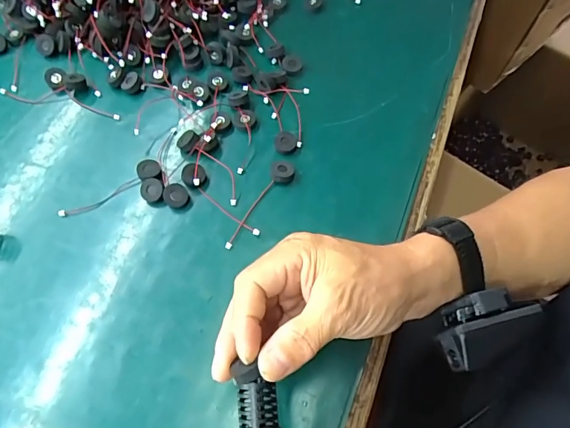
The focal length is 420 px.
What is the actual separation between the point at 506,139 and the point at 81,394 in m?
1.37

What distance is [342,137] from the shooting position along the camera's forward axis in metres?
0.40

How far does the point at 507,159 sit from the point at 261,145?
1128 millimetres

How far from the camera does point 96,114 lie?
409mm

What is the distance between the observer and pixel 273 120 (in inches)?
15.97

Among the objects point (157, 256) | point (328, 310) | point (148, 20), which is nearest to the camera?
point (328, 310)

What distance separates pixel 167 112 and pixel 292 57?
14.0 centimetres

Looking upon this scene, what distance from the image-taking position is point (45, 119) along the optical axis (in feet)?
1.34

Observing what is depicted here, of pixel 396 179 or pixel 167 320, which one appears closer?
pixel 167 320

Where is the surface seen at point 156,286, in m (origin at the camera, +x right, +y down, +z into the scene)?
(-0.104, 0.059, 0.337)

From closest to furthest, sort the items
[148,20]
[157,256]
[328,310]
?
[328,310] < [157,256] < [148,20]

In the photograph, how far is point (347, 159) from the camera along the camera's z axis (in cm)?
38.7

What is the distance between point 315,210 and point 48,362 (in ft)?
0.79

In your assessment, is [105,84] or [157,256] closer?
[157,256]

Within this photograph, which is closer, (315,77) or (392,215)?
(392,215)

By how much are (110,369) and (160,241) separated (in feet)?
0.35

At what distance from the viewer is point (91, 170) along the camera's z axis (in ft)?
1.26

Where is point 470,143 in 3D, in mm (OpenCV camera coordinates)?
(552, -208, 1239)

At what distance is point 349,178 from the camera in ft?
1.24

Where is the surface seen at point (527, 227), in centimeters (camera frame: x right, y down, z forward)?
(18.1, 1.0, 31.1)

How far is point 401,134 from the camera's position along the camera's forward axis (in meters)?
0.41

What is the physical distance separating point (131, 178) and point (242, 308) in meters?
0.20

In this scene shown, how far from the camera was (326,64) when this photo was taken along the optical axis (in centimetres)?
44.1
